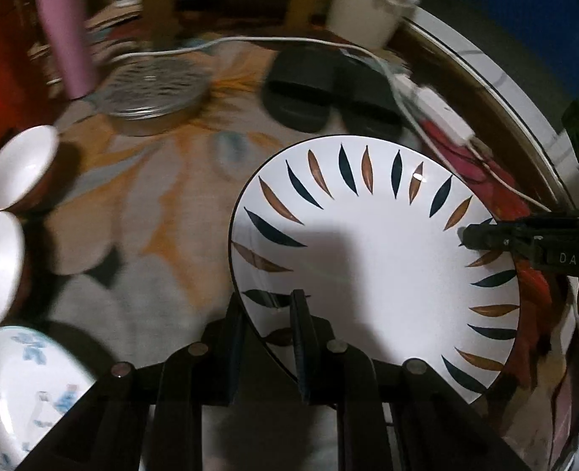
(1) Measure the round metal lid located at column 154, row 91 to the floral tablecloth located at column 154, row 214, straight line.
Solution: roughly 5.6 inches
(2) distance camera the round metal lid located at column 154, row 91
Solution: The depth is 8.9 inches.
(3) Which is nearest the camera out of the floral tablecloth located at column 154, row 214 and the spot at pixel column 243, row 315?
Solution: The spot at pixel column 243, row 315, it seems.
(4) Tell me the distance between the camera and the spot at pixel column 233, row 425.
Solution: That's 6.0 inches.
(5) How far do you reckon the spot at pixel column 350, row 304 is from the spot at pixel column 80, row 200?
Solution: Around 10.1 inches, point to point.
